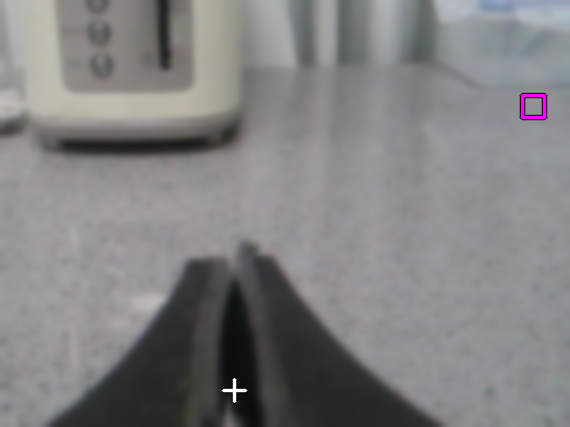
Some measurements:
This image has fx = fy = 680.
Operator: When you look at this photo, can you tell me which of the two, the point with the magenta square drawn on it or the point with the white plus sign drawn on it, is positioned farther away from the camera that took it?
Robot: The point with the magenta square drawn on it is deeper.
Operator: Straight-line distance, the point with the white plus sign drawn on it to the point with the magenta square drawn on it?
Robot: About 20.1 inches.
